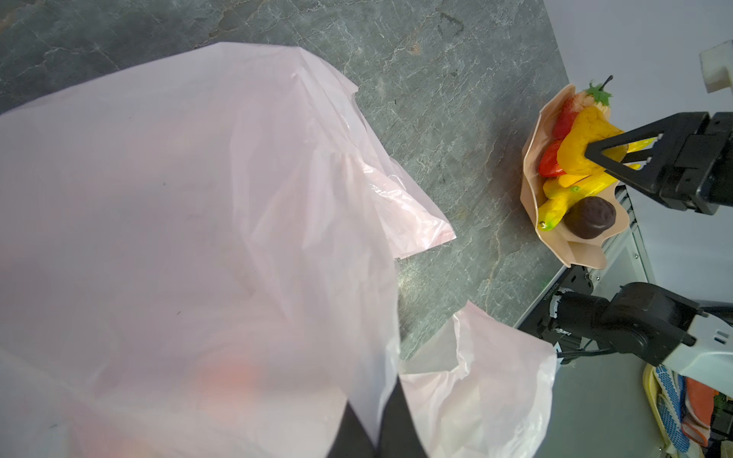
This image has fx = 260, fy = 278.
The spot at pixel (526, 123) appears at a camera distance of 42 centimeters.
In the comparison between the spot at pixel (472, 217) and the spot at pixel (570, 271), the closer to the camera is the spot at pixel (472, 217).
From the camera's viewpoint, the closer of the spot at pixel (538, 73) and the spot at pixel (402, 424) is the spot at pixel (402, 424).
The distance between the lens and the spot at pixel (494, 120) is 39 centimeters.
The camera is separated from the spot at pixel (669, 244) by 55 centimeters.
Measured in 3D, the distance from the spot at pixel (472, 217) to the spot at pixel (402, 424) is 34 centimeters.
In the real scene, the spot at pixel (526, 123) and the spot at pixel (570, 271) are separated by 25 centimeters, point to point.
